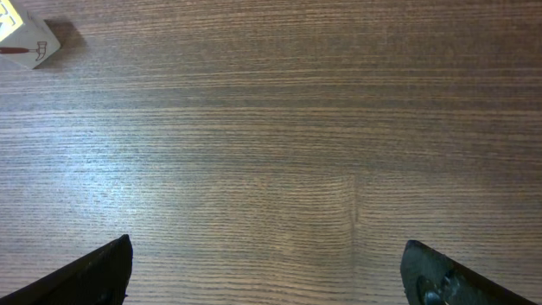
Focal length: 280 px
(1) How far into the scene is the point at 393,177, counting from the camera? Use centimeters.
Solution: 17.8 centimeters.
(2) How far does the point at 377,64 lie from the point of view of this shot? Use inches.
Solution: 7.4 inches.
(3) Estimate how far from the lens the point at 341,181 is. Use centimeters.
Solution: 18.0 centimeters.
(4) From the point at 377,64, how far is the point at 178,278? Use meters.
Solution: 0.192 meters.
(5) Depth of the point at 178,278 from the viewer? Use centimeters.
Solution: 17.9 centimeters.
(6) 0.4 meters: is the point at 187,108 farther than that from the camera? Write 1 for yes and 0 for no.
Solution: 0
